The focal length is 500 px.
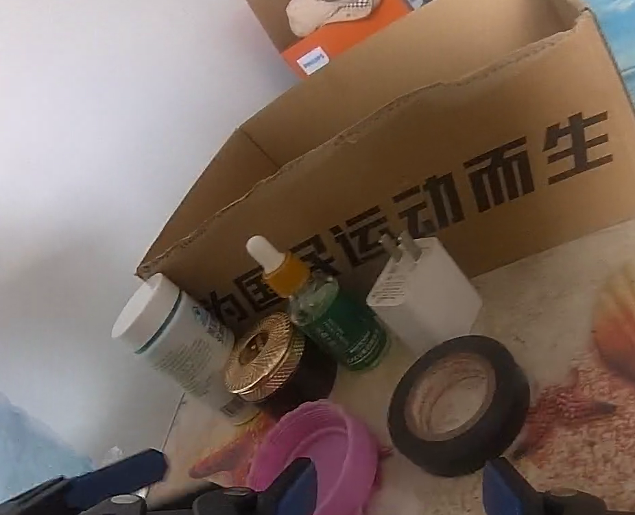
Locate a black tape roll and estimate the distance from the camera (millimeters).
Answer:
[460, 404], 205 millimeters

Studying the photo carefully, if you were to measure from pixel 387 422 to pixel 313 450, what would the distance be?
0.05 metres

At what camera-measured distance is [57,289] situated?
866 millimetres

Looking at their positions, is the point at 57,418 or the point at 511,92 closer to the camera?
the point at 511,92

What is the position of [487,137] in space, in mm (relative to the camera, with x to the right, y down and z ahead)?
(71, -54, 211)

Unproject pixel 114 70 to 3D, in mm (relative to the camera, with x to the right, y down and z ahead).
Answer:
(-484, -451, 1094)

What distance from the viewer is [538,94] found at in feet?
0.63

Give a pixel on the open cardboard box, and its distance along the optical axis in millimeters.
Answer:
(439,154), 222 millimeters

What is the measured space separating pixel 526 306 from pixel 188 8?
141.8 cm

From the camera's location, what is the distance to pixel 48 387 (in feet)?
2.60

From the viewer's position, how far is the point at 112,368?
898 mm

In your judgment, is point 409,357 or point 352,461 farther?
point 409,357

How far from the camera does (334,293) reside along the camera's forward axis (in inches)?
10.17

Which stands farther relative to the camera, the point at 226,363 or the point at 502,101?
the point at 226,363

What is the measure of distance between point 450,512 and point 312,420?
92mm

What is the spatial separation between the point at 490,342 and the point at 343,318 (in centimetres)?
7.9

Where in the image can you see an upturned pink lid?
[323, 455]

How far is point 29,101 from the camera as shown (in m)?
0.91

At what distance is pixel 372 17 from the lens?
124.0 centimetres

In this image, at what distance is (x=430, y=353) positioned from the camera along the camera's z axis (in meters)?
0.23
